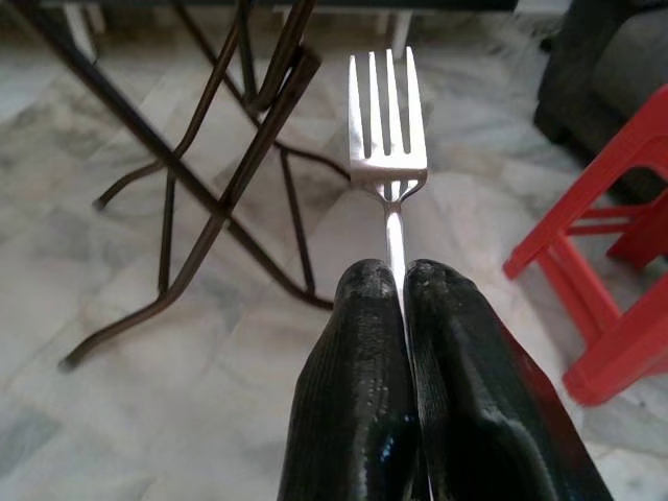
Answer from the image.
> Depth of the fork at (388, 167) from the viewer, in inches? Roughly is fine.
5 in
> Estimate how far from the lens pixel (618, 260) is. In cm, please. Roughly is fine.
107 cm
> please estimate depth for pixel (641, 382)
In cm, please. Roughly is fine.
84 cm
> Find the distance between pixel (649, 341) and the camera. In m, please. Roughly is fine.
0.64 m
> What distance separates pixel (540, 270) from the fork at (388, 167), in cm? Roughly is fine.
101 cm
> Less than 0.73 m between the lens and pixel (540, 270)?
No
